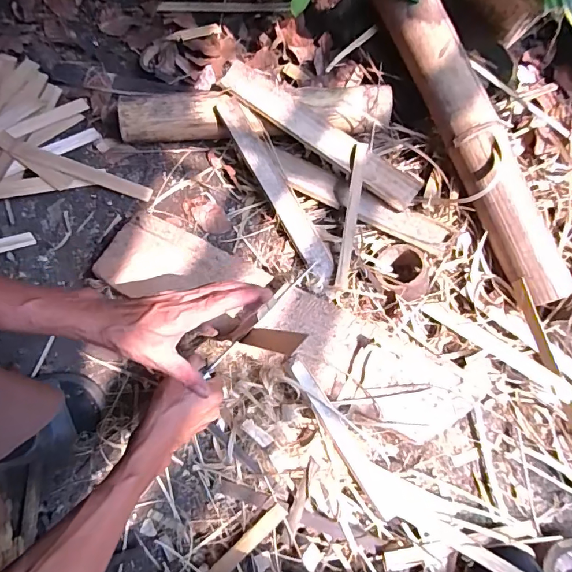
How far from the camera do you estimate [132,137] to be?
70.4 centimetres

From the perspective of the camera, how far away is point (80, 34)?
844 millimetres

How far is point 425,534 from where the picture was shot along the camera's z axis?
550mm

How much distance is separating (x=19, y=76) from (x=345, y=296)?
676mm

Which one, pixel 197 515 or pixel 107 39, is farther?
pixel 107 39

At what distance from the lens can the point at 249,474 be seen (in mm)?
578

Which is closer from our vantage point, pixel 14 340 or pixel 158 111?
pixel 14 340

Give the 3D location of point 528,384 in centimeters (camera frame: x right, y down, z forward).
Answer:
(34.9, 14.4, 64.9)

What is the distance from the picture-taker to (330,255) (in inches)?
27.03

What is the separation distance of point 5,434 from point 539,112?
3.045ft

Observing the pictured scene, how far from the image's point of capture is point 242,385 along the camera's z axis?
23.72 inches

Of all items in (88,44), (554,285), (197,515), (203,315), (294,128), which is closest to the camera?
(203,315)

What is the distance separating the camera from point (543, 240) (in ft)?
2.121

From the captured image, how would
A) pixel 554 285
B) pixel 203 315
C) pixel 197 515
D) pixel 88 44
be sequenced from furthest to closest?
pixel 88 44 → pixel 554 285 → pixel 197 515 → pixel 203 315

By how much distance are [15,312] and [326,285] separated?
16.54 inches

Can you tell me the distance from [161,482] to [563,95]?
3.107ft

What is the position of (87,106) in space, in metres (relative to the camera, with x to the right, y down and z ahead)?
(-0.350, -0.314, 0.762)

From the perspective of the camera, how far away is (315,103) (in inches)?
28.18

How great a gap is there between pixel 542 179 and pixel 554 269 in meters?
0.219

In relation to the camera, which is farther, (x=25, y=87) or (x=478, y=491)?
(x=25, y=87)

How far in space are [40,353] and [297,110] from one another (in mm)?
537

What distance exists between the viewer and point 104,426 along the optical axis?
0.571m

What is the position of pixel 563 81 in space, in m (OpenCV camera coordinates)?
(0.499, -0.369, 0.852)
